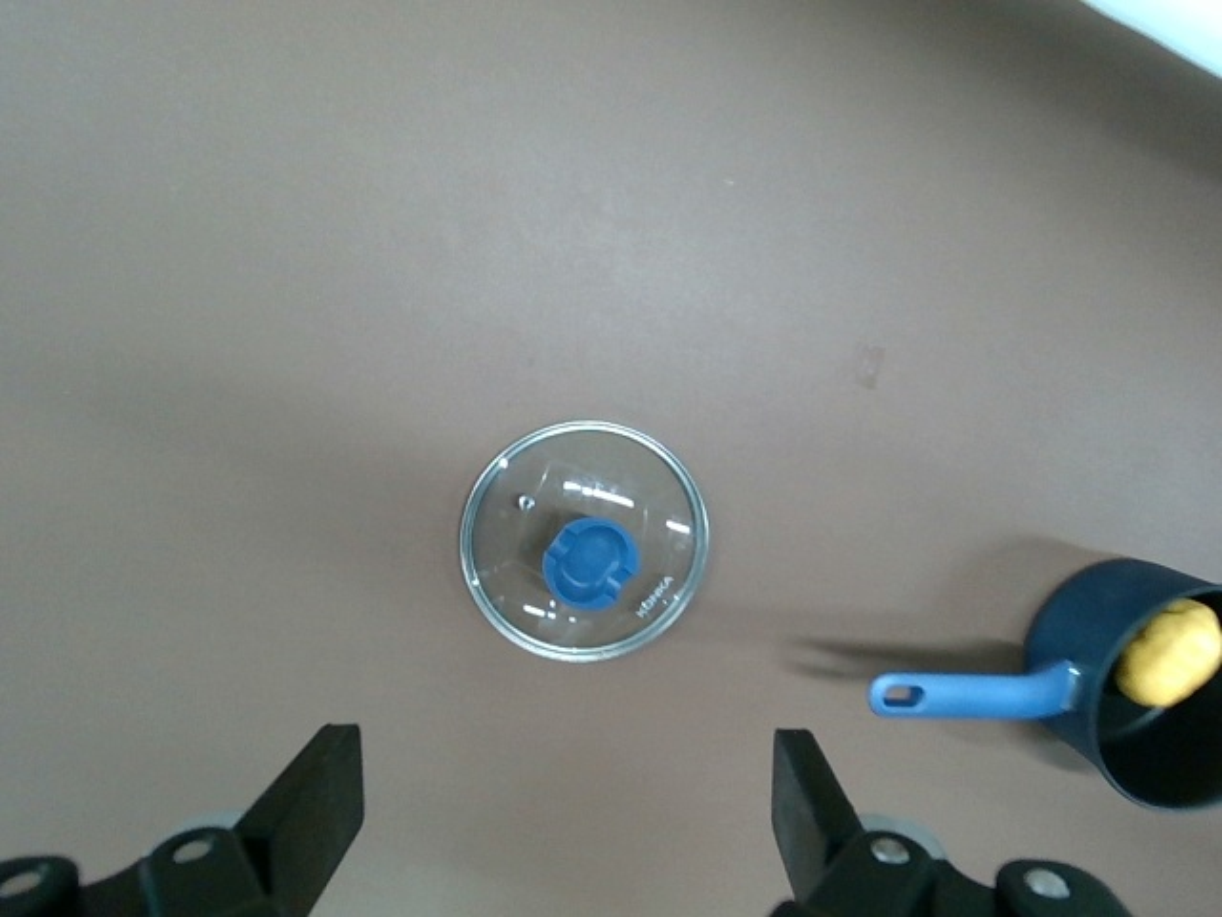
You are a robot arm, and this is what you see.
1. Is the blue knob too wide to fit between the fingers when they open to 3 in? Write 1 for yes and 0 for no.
0
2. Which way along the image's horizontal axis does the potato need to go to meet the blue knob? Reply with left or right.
left
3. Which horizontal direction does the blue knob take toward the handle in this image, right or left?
right
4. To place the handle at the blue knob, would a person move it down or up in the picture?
up
